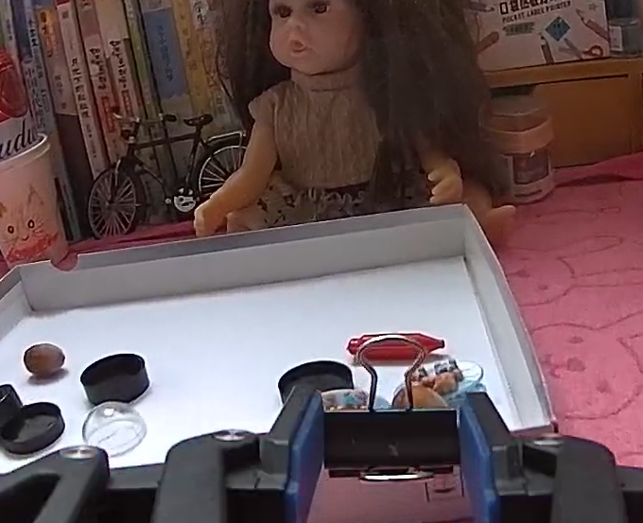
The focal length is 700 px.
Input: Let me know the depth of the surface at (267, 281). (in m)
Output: 0.442 metres
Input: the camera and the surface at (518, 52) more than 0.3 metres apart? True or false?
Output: True
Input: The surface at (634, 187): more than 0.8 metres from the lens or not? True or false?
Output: False
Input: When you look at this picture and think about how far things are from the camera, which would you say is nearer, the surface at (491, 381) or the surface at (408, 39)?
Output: The surface at (491, 381)
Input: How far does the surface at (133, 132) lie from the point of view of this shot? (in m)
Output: 0.593 metres
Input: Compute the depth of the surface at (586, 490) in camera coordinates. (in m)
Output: 0.079 metres
